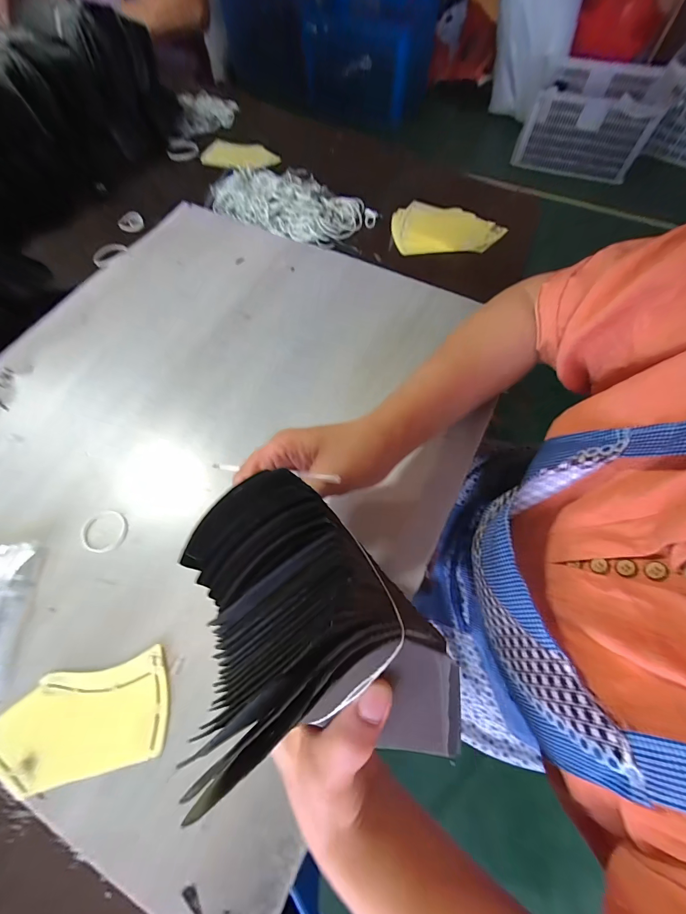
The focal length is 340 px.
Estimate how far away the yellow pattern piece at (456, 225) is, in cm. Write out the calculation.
Edge pixels: (391, 232), (507, 228)
True span ~ 17.8 cm
Apparent span = sqrt((507 - 391)**2 + (232 - 228)**2) = 116 px
Depth = focal length * true span / apparent span = 340 * 17.8 / 116 = 52.2 cm
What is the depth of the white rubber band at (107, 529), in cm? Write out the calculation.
Edge pixels: (81, 531), (128, 531)
True span ~ 4.6 cm
Apparent span = 128 - 81 = 47 px
Depth = focal length * true span / apparent span = 340 * 4.6 / 47 = 33.3 cm
